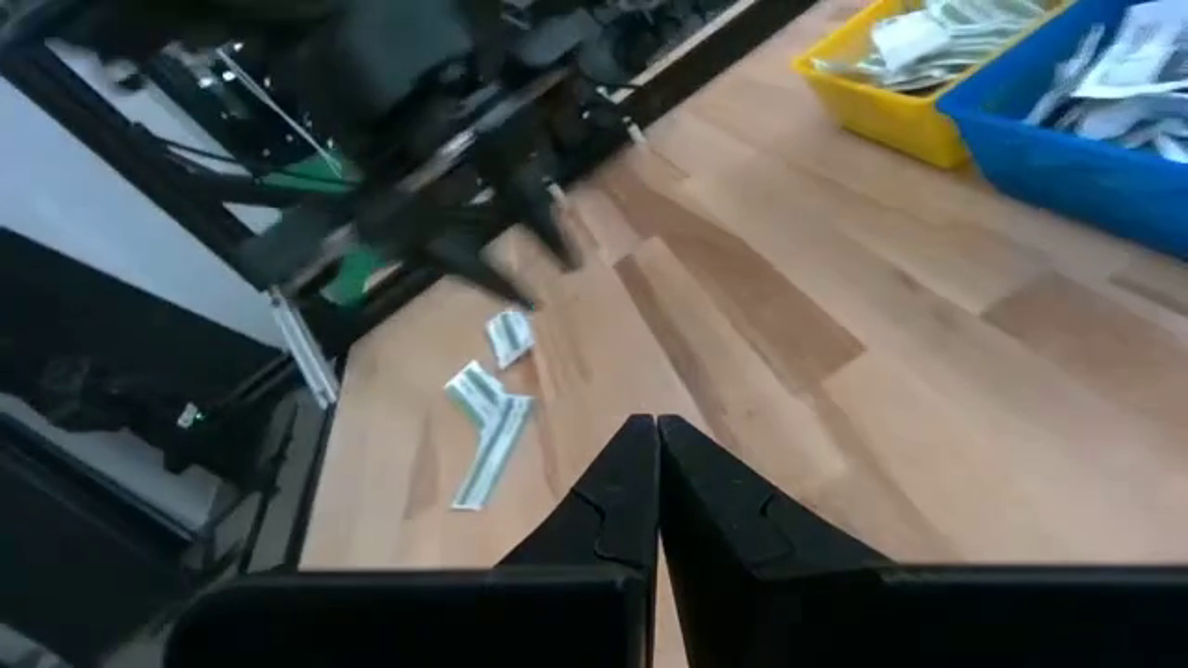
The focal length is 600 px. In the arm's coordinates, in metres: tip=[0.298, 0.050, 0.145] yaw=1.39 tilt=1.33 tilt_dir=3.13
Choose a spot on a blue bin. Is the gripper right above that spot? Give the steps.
Blue bin: at (1103, 184)
Spot straight below the gripper: below the image
Gap right in the image ~ 0.149 m
Gap up in the image ~ 0.154 m
Image right, in the arm's axes = (cos(yaw), sin(yaw)) = (cos(1.39), sin(1.39)) = (0.180, 0.984)
Image up, in the arm's axes = (-sin(yaw), cos(yaw)) = (-0.984, 0.180)
Move = gap right * image right + gap up * image up = 0.149 * (0.180, 0.984) + 0.154 * (-0.984, 0.180) = (-0.125, 0.174) m
Target = tip + move = (0.298, 0.050) + (-0.125, 0.174) = (0.173, 0.224) m
Length of the move = sqrt((-0.125)**2 + 0.174**2) = 0.214 m
Lined up (within 0.02 m)? 0.214 >= 0.02, so no
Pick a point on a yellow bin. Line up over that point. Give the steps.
Yellow bin: at (897, 119)
Spot straight below the gripper: below the image
Gap right in the image ~ 0.114 m
Gap up in the image ~ 0.276 m
Image right, in the arm's axes = (cos(yaw), sin(yaw)) = (cos(1.39), sin(1.39)) = (0.180, 0.984)
Image up, in the arm's axes = (-sin(yaw), cos(yaw)) = (-0.984, 0.180)
Move = gap right * image right + gap up * image up = 0.114 * (0.180, 0.984) + 0.276 * (-0.984, 0.180) = (-0.251, 0.162) m
Target = tip + move = (0.298, 0.050) + (-0.251, 0.162) = (0.047, 0.212) m
Length of the move = sqrt((-0.251)**2 + 0.162**2) = 0.299 m
Lined up before the move (within 0.02 m)? 0.299 >= 0.02, so no
